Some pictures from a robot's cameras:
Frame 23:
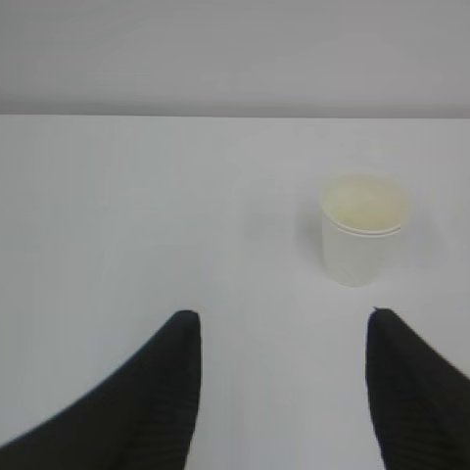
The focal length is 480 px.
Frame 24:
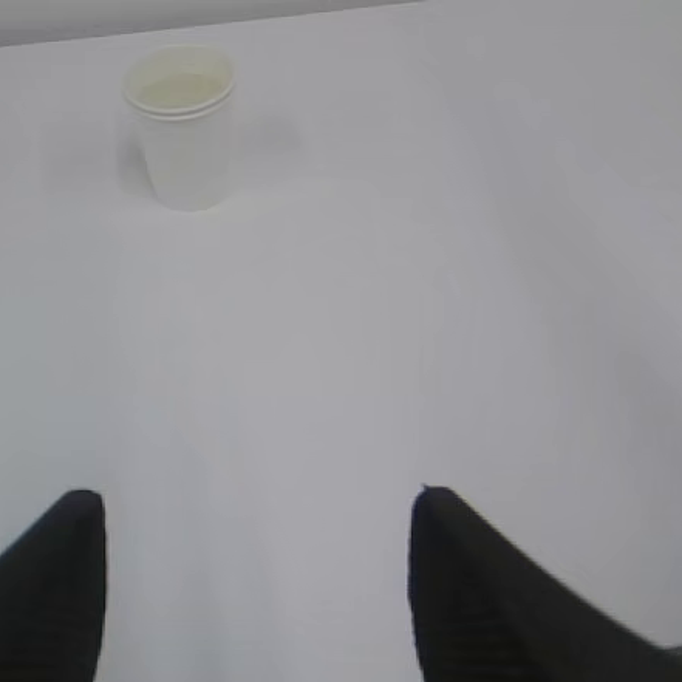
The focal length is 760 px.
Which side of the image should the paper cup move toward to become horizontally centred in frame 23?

Left.

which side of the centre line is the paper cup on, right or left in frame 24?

Left.

